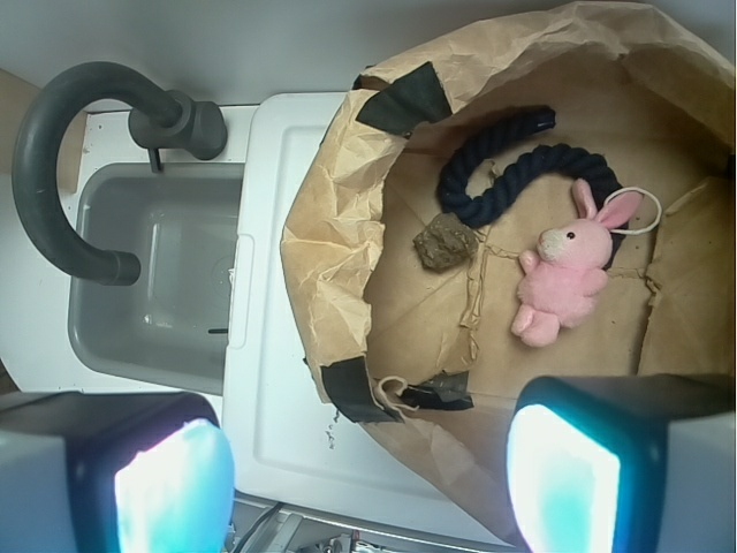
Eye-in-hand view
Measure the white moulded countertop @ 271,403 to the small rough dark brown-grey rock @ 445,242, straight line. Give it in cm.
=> Straight line: 16.4 cm.
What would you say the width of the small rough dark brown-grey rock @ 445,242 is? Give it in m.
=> 0.036 m, roughly.
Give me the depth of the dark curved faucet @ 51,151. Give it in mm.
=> It's roughly 180 mm from the lens.
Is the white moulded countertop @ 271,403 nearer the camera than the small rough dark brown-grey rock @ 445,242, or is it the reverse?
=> The small rough dark brown-grey rock.
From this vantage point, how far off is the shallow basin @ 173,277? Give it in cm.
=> Looks like 37.2 cm.
